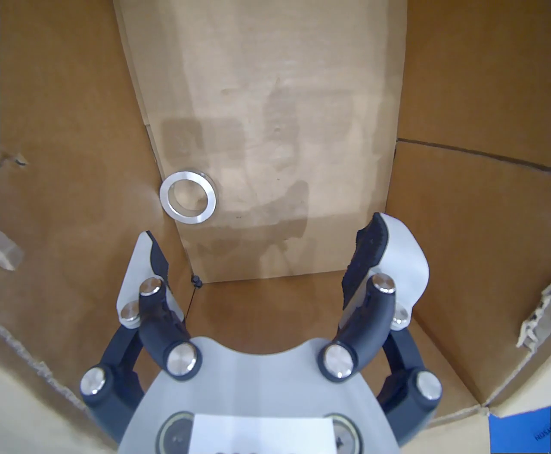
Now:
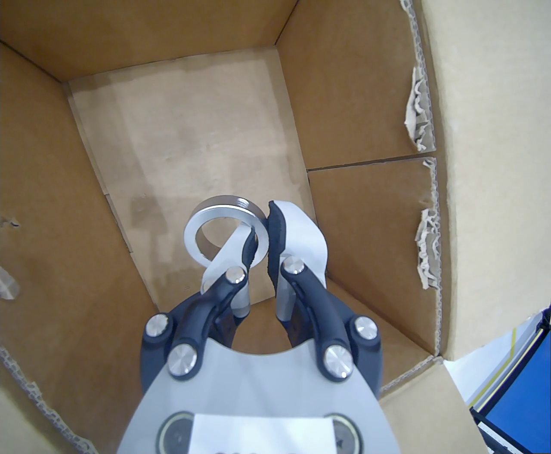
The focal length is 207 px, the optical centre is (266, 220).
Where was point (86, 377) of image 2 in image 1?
[107, 344]
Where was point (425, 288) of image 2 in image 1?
[517, 345]
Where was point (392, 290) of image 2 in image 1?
[463, 323]
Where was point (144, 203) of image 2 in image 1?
[190, 143]
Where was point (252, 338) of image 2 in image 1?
[279, 313]
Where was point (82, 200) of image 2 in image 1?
[117, 131]
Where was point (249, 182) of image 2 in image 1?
[318, 140]
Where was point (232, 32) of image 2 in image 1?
out of view
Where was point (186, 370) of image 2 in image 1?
on the gripper
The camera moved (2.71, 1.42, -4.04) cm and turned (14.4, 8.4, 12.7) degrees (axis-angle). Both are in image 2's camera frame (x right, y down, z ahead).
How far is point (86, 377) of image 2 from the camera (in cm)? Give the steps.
Match in image 1: (107, 344)
Lens distortion: too large to triangulate
Estimated depth ~ 11.1 cm
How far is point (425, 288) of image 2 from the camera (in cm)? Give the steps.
Match in image 1: (517, 345)
Lens distortion: too large to triangulate
Estimated depth ~ 13.8 cm
